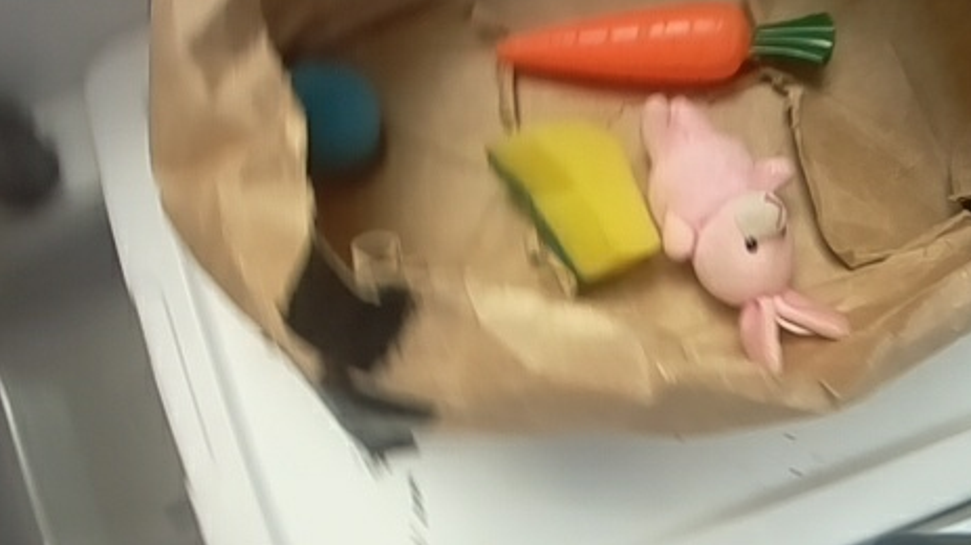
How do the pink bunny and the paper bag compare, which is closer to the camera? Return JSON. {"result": "paper bag"}
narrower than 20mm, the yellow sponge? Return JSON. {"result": false}
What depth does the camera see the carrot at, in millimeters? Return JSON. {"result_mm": 252}
